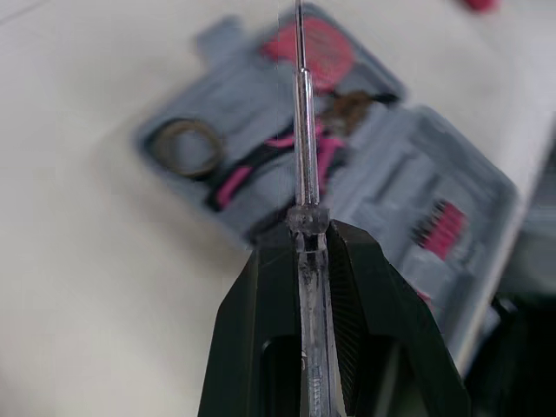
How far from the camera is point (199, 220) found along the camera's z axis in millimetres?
214

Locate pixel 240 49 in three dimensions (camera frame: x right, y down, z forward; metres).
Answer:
(-0.029, -0.118, 0.254)

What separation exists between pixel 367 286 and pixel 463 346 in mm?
242

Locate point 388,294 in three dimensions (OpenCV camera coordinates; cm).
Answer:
(2.1, 1.6, 6.4)

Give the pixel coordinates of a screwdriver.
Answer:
(300, 130)

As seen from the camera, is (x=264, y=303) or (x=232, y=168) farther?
(x=232, y=168)

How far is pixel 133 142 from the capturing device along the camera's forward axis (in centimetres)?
20.5

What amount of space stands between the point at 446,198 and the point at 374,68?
12.6 centimetres

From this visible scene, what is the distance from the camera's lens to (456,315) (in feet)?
0.833

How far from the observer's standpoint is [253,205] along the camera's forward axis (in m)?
0.223

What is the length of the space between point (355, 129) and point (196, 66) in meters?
0.128

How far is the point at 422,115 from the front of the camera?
0.966 ft

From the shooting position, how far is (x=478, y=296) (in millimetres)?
270

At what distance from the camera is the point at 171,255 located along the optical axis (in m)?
0.206

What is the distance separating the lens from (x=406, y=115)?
0.289m

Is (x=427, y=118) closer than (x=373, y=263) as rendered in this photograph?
No

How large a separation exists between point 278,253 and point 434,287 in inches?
8.62

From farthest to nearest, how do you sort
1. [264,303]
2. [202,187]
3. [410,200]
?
1. [410,200]
2. [202,187]
3. [264,303]
